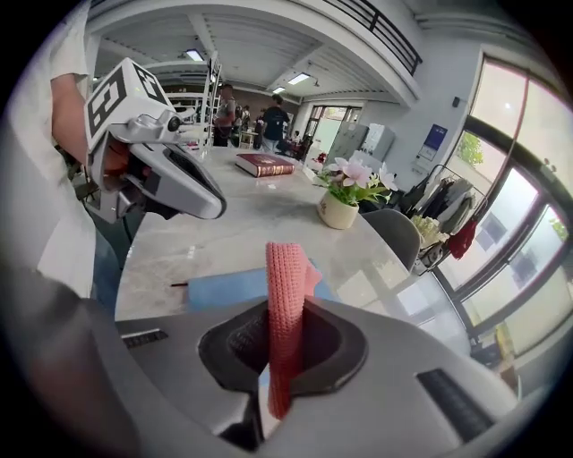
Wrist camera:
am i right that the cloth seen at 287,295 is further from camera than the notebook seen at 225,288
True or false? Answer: false
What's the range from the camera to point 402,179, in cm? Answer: 210.1 centimeters
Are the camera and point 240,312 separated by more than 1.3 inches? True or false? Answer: true
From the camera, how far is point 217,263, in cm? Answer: 20.1 centimeters
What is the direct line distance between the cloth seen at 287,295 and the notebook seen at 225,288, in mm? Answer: 139 millimeters
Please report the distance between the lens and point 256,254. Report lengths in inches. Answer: 9.4 inches
